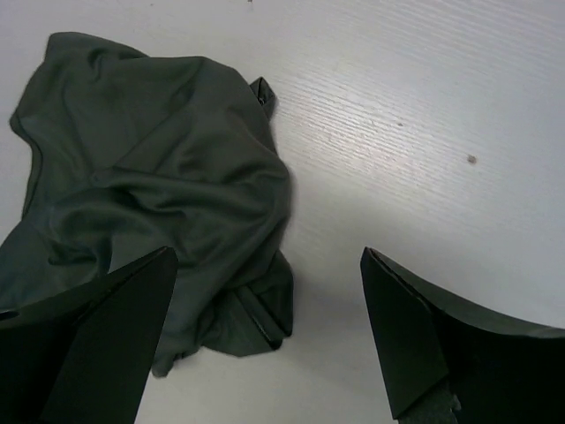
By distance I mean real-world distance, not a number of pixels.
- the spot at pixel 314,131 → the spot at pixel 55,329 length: 224 mm
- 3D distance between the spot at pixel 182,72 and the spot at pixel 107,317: 223 mm
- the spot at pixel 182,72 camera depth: 264 mm
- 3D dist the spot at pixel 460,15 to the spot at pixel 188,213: 237 mm
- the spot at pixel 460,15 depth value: 233 mm
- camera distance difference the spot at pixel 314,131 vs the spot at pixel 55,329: 193 mm
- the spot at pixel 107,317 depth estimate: 91 mm
